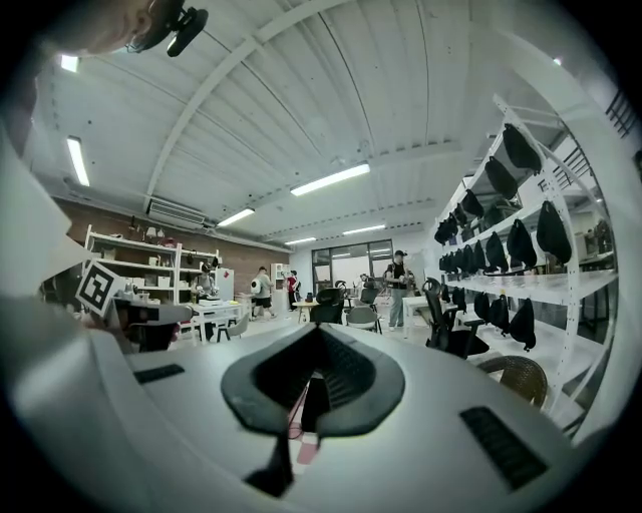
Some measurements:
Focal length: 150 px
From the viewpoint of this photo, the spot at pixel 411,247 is 4.59 m away.
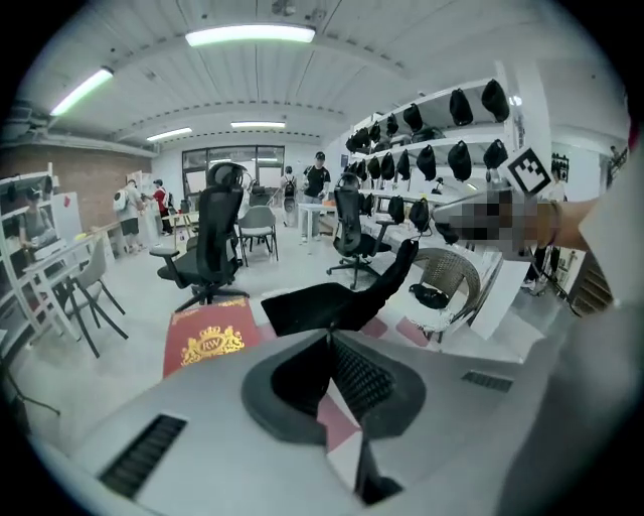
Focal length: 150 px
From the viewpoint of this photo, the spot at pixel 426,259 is 0.97 m away.
